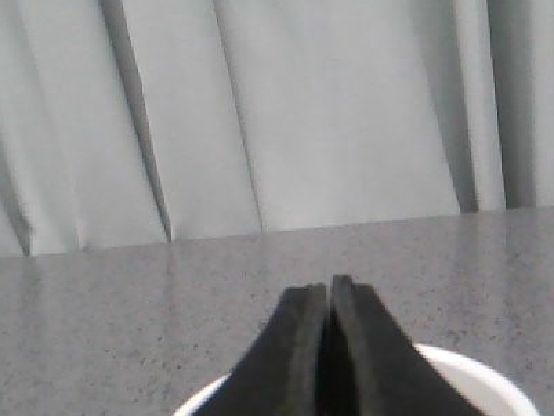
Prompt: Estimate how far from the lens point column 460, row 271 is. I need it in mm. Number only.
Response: 491

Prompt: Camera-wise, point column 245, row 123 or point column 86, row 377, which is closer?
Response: point column 86, row 377

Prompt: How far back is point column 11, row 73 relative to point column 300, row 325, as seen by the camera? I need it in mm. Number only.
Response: 542

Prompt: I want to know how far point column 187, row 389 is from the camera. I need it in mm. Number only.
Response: 383

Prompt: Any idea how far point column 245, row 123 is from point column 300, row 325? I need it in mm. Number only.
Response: 552

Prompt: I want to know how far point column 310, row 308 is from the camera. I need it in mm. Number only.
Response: 111

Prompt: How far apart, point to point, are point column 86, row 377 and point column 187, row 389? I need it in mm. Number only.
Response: 69

